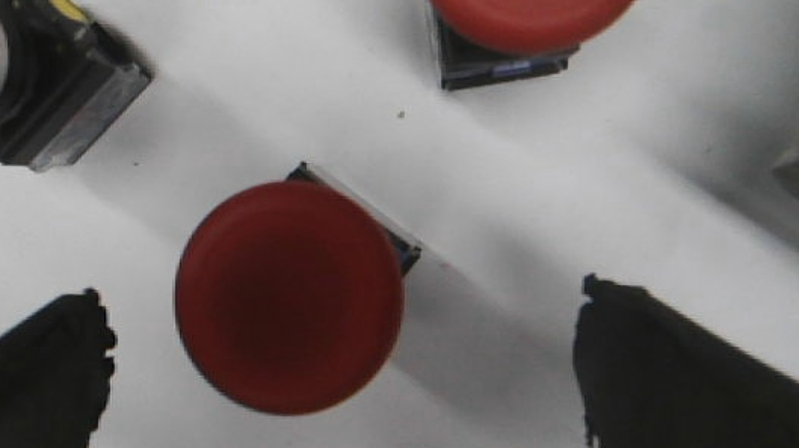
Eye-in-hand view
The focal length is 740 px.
Move the end effector until it points at the red button located at x=287, y=278 — how far in each direction, sideways and vertical? -> left by 0.8 centimetres and up by 1.2 centimetres
